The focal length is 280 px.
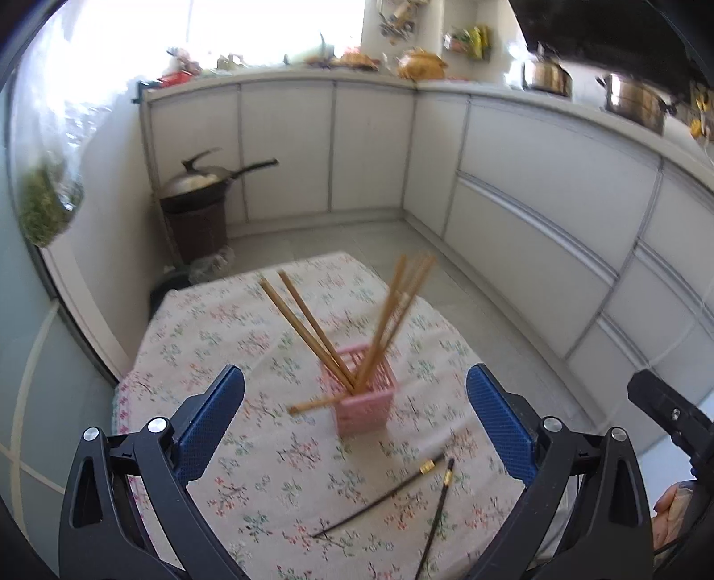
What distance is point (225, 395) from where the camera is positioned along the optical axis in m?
0.090

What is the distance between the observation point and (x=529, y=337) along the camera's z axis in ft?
2.673

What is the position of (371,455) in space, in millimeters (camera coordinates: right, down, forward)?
(18, 213, 311)

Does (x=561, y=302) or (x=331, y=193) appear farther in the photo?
(x=331, y=193)

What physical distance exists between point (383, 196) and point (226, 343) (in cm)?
118.0

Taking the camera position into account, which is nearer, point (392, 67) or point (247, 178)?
point (247, 178)

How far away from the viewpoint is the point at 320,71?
866mm

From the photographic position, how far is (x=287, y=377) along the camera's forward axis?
0.399m

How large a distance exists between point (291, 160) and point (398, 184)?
573 mm

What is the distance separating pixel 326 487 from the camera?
0.895 ft

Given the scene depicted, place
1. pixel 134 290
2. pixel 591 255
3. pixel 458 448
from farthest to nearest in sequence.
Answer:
1. pixel 134 290
2. pixel 591 255
3. pixel 458 448

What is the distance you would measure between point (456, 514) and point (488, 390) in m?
0.290

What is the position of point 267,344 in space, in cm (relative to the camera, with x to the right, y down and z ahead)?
(-14.9, 8.8, 43.6)

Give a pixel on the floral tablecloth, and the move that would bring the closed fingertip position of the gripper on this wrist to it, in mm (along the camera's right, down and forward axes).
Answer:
(250, 482), offset (-133, 204, 133)

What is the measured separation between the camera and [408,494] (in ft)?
0.881

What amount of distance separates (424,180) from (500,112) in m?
0.549

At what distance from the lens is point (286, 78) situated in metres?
0.851

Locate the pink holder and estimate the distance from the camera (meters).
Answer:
[364, 402], 0.277 meters

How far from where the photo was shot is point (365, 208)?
55.18 inches
